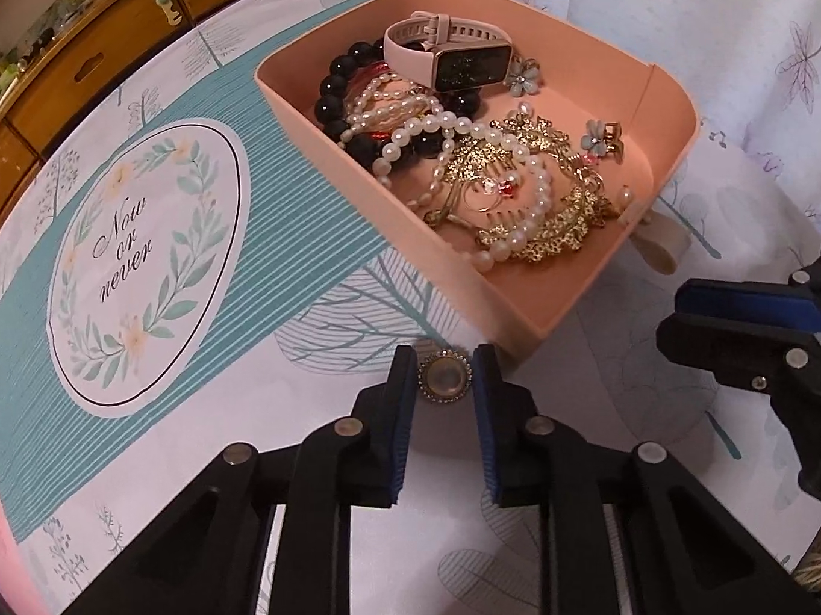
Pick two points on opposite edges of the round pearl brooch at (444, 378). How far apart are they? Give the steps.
Real size: about 2.0 cm
Edges: (444, 348), (444, 404)
Size in the image = 404 - 348 = 56 px
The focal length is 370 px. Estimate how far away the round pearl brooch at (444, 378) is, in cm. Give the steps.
Distance = focal length * real size / size in the image = 370 * 2.0 / 56 = 13.2 cm
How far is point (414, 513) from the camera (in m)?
0.108
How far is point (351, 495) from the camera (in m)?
0.065
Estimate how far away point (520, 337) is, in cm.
9.8
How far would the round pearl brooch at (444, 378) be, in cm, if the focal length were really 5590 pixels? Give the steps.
Distance = focal length * real size / size in the image = 5590 * 2.0 / 56 = 199.6 cm
